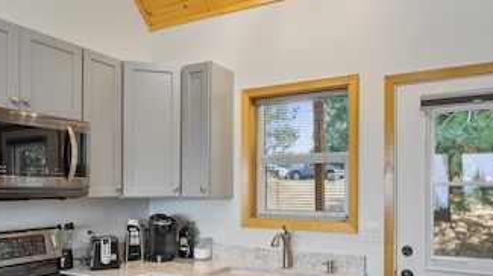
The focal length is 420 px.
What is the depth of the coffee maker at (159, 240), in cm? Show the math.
Edge pixels: (163, 213), (160, 261)
Actual size ≈ 34.1 cm
Size in the image = √((163 - 160)² + (261 - 213)²) = 48 px
Distance = focal length × actual size / size in the image = 420 × 34.1 / 48 = 298.4 cm
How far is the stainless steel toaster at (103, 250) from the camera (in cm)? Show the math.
Edge pixels: (105, 235), (105, 269)
Actual size ≈ 21.7 cm
Size in the image = 269 - 235 = 34 px
Distance = focal length × actual size / size in the image = 420 × 21.7 / 34 = 268.1 cm
